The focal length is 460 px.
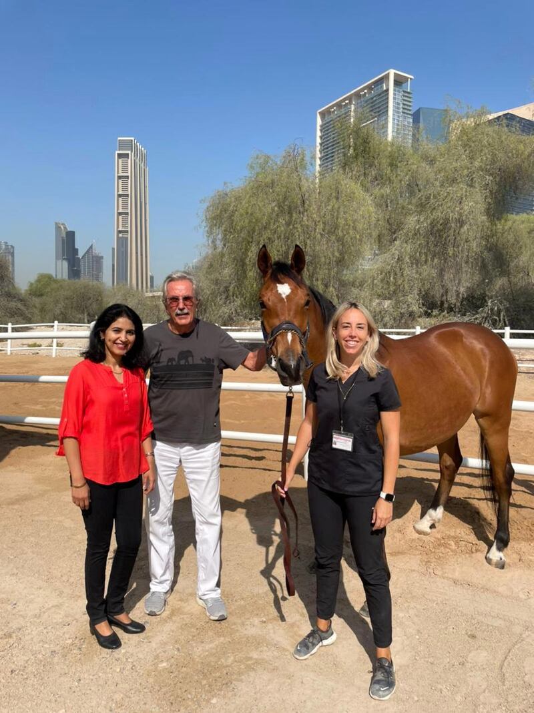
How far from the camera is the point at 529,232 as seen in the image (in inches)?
805

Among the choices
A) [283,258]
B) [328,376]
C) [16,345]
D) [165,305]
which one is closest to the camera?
[328,376]

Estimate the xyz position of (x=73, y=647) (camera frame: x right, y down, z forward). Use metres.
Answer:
(-0.90, 1.36, 2.17)

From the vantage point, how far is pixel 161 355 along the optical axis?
245 centimetres

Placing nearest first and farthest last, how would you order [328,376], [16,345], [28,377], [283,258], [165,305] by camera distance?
[328,376], [165,305], [28,377], [283,258], [16,345]

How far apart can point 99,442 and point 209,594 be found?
42.1 inches

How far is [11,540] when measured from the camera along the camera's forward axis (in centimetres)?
321

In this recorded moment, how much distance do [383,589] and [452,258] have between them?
53.9 feet

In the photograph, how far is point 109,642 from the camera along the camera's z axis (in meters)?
2.16

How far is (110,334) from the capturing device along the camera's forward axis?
2.21m

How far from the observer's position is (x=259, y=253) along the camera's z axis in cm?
275

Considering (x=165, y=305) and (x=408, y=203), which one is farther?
(x=408, y=203)

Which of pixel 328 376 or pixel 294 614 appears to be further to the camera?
pixel 294 614

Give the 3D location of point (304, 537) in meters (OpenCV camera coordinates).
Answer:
(0.26, 1.29, 3.30)

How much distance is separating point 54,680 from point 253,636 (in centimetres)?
88

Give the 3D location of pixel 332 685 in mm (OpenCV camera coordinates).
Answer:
(272, 1376, 1939)

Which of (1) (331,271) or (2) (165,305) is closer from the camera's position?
(2) (165,305)

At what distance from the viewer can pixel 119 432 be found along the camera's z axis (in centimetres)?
219

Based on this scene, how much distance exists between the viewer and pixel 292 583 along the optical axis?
2293mm

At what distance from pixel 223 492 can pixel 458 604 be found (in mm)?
2174

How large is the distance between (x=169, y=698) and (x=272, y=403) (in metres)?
6.59

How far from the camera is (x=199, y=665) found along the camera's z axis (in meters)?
2.05

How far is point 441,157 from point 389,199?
247cm
